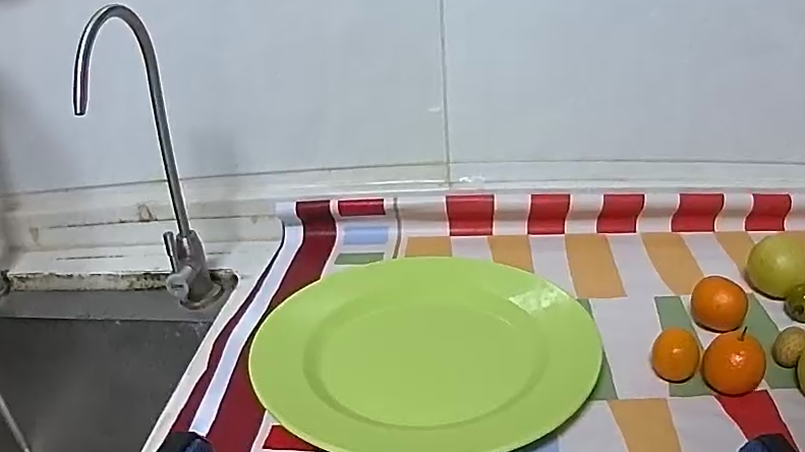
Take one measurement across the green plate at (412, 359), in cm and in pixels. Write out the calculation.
True span: about 21.7 cm
Edges: (248, 362), (600, 362)
Span in the image = 600 - 248 = 352 px
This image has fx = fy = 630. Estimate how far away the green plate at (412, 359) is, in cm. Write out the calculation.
Distance from the camera = focal length * true span / span in the image = 630 * 21.7 / 352 = 38.8 cm
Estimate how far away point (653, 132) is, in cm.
54.5
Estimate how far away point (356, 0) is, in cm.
48.8
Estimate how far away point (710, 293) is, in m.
0.41
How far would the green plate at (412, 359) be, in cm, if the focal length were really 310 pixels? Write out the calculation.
Distance from the camera = focal length * true span / span in the image = 310 * 21.7 / 352 = 19.1 cm
